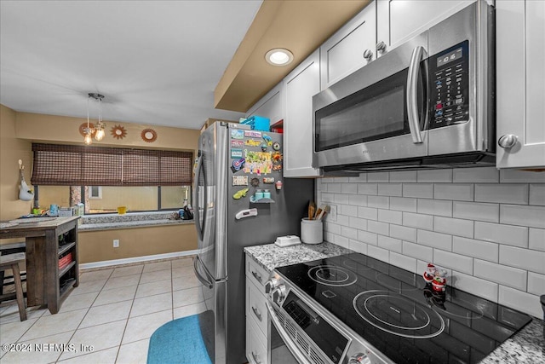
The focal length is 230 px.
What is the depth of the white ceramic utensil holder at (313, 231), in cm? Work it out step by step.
Endpoints: (307, 217), (307, 244)
Actual span ~ 20.2 cm
Apparent span = 244 - 217 = 27 px
Depth = focal length * actual span / apparent span = 230 * 20.2 / 27 = 172.1 cm
